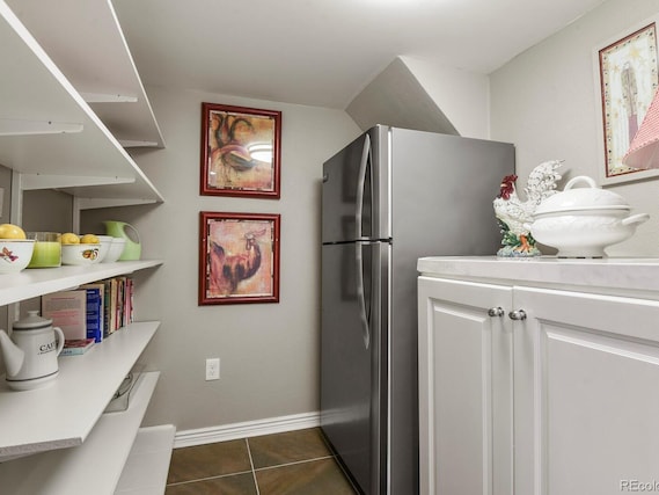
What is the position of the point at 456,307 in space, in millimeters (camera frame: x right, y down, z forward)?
(417, 198, 1170)

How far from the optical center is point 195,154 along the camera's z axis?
7.19 feet

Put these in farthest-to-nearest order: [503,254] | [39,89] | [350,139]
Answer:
[350,139] → [503,254] → [39,89]

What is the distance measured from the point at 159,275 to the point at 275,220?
0.77 meters

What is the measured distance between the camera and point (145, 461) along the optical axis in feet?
5.77

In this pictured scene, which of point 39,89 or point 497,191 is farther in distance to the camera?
point 497,191

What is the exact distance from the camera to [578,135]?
5.00 feet

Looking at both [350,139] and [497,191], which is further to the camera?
[350,139]

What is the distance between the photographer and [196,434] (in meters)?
2.12

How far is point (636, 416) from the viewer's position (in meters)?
0.70

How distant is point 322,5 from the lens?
145 centimetres

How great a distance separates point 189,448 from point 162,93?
2.13 m

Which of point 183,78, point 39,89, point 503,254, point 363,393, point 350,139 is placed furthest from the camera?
point 350,139

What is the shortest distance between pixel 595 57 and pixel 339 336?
1.68 metres

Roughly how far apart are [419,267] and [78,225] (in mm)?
1787

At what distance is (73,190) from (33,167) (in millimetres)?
576

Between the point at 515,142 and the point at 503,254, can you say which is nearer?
the point at 503,254

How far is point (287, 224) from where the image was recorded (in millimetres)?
2369

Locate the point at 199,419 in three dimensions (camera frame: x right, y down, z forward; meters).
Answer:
(-0.79, 1.05, 2.15)

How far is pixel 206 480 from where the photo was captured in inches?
70.5

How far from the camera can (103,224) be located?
2.00 m

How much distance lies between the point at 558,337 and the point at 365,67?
1.67 metres

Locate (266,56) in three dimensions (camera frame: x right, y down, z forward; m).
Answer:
(-0.32, -0.99, 1.83)
